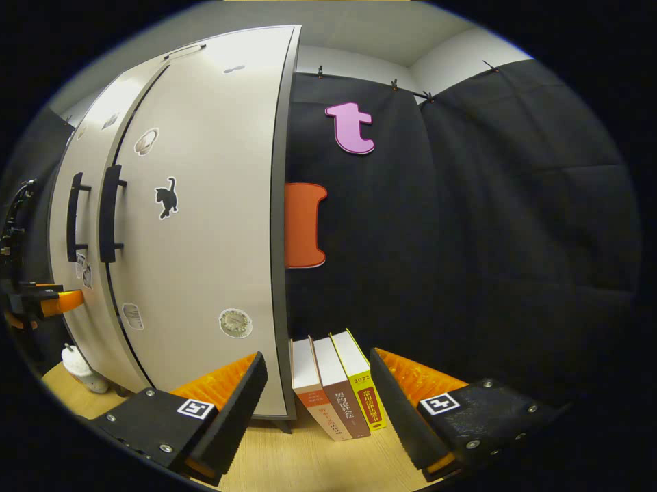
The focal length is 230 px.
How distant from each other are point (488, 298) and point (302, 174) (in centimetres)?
82.7

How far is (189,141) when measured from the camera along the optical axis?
0.20m

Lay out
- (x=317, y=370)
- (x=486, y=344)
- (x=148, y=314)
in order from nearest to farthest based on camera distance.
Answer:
(x=148, y=314) < (x=317, y=370) < (x=486, y=344)

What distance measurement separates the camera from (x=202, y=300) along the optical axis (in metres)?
0.22

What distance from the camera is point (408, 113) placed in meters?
0.78

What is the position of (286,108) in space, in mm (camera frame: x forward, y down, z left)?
(222, -198, 49)

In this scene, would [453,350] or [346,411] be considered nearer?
[346,411]

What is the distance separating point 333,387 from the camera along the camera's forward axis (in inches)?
8.91

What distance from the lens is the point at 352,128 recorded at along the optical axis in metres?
0.71

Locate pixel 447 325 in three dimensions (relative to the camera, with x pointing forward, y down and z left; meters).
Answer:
(0.749, 0.365, -0.496)

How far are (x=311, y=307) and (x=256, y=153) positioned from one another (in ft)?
1.90

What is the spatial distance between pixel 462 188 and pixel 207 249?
2.878 feet

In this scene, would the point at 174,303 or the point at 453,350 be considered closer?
the point at 174,303

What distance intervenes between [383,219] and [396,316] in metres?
0.41

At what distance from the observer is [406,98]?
0.78m

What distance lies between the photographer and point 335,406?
9.14 inches

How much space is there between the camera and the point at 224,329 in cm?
22.4

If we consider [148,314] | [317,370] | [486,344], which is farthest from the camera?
[486,344]

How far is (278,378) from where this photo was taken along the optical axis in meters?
0.24

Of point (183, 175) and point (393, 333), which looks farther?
point (393, 333)

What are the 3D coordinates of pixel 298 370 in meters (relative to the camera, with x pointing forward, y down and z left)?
(0.264, 0.203, 0.041)

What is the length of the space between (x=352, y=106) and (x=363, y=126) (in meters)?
0.12

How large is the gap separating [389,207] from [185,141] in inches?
26.09
